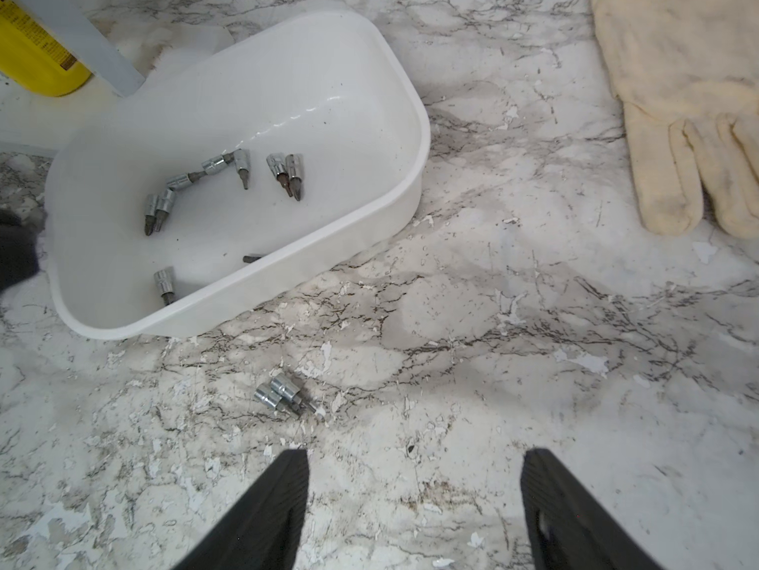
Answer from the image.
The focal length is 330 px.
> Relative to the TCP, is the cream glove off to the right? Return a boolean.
true
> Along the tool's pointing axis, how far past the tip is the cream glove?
19.9 centimetres
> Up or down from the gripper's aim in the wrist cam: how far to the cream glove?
7.8 centimetres up
